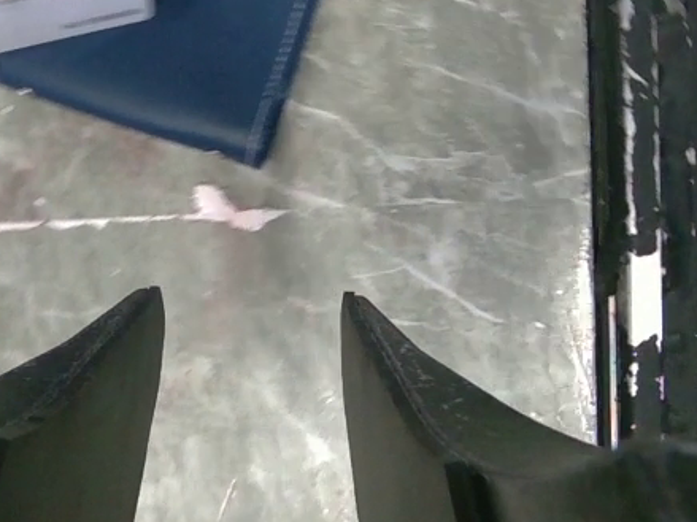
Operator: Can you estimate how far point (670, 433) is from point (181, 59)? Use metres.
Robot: roughly 0.203m
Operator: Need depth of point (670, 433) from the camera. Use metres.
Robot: Estimated at 0.238m.
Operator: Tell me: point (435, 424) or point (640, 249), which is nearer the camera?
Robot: It looks like point (435, 424) is nearer.
